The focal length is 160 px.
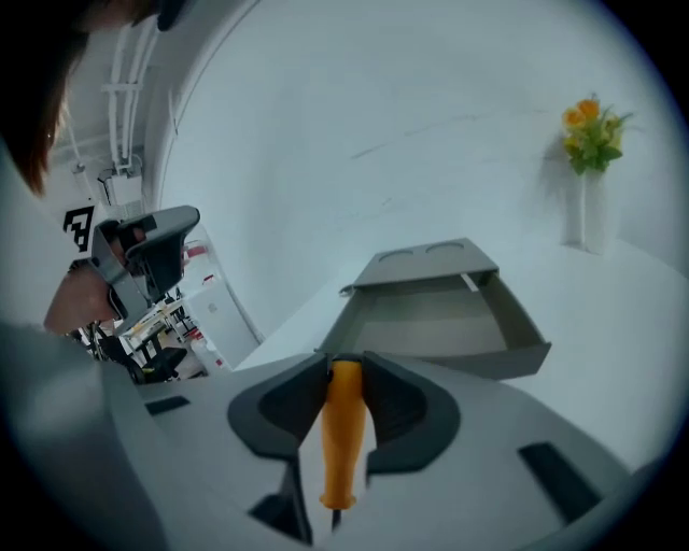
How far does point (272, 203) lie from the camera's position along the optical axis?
528 mm

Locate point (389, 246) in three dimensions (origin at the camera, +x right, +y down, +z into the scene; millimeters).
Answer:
(121, -68, 423)

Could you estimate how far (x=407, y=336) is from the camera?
22.3 cm

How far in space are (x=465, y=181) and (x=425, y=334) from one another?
1.075ft

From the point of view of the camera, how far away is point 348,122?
318 millimetres

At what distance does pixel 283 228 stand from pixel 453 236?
20.81 inches

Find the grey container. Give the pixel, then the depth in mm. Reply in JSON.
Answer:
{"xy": [431, 312], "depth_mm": 242}

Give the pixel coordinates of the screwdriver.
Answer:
(345, 431)

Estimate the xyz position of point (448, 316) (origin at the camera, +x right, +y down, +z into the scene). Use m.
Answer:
(0.161, 0.069, 0.222)

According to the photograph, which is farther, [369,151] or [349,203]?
[349,203]

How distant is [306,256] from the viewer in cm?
56.3

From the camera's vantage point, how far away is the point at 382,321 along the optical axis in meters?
0.265

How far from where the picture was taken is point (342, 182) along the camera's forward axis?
1.305 feet

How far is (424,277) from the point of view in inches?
9.44

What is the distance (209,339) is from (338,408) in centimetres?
124.0

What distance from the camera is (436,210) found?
334 millimetres

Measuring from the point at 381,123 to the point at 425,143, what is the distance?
0.112 metres

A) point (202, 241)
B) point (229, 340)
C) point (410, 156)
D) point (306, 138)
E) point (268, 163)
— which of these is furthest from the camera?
point (229, 340)

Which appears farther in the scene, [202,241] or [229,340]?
[229,340]
